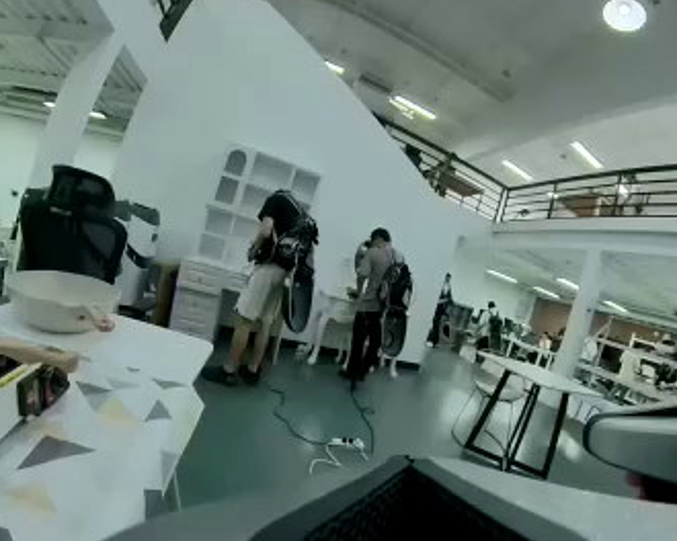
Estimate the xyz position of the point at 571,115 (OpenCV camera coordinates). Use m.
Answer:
(3.489, -2.609, 3.818)

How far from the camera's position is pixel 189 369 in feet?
2.242

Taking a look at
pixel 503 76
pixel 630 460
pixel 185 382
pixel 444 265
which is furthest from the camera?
pixel 503 76

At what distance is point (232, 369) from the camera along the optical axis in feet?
7.182

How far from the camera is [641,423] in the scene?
0.094 meters

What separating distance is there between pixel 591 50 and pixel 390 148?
3806mm

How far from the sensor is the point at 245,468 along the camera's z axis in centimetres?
138.6

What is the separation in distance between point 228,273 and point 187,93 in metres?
1.832

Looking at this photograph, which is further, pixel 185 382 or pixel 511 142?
pixel 511 142

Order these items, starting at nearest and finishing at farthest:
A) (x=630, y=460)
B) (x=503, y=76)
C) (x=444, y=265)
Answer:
(x=630, y=460)
(x=444, y=265)
(x=503, y=76)

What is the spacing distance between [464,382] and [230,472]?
3.163m

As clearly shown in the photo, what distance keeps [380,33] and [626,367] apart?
6688 millimetres

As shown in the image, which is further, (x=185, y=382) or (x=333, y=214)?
(x=333, y=214)

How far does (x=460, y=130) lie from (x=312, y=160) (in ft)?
15.707

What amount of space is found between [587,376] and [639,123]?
403.7 cm

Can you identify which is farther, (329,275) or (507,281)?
(507,281)

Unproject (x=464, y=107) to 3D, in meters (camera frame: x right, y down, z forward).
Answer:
(2.473, -3.514, 5.858)

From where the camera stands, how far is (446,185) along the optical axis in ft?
16.507

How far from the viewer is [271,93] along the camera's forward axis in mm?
3010

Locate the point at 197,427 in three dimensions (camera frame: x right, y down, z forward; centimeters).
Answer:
(-82.5, 84.9, 161.7)

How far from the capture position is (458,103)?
583.7cm

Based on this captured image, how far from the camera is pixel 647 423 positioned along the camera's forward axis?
3.60 inches

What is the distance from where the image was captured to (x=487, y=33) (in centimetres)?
414.7
